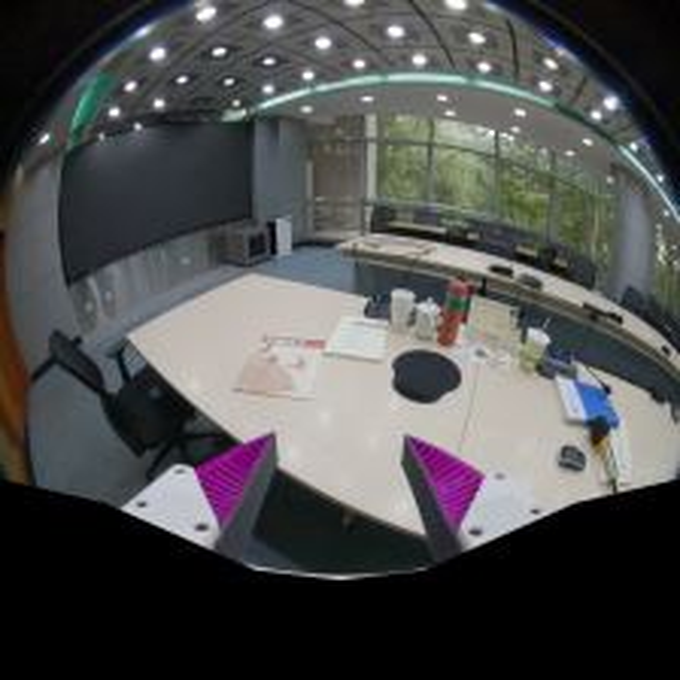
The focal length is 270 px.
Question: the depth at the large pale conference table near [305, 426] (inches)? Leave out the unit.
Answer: 23.1

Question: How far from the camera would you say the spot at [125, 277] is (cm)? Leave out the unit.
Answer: 288.5

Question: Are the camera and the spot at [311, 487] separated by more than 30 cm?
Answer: Yes

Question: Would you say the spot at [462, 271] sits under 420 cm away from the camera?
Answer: Yes

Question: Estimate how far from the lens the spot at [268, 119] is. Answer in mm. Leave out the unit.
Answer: 3556

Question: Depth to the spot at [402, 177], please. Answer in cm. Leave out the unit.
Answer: 458.4

